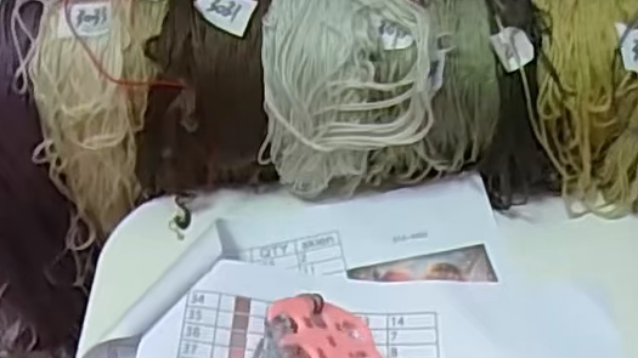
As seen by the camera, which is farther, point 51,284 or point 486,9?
point 51,284

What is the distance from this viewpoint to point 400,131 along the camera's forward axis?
34.5 cm

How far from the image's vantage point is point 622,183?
1.181ft

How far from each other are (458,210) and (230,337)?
5.15 inches

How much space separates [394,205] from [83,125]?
6.17 inches

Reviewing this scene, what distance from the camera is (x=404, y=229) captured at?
381 millimetres

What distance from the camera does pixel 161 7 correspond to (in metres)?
0.356

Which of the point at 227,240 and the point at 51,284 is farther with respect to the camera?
the point at 51,284

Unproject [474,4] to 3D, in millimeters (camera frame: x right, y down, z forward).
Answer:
(71, -80, 345)

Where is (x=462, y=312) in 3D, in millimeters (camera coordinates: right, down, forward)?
(65, 61, 348)

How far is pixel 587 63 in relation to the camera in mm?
334

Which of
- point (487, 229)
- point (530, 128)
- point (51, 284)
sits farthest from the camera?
point (51, 284)

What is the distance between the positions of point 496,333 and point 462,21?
0.462ft

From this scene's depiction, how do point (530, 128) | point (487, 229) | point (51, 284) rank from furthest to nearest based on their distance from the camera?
point (51, 284) → point (487, 229) → point (530, 128)

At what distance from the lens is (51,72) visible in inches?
14.08

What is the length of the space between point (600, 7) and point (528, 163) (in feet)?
0.250

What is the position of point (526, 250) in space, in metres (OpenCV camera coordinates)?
(0.100, 0.035, 0.366)

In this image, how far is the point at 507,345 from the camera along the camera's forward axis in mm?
334

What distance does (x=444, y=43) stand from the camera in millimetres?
338

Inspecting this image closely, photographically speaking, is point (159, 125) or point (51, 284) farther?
point (51, 284)

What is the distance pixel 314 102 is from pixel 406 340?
115 mm

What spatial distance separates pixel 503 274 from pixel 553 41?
0.110 m

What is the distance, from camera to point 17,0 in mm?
365
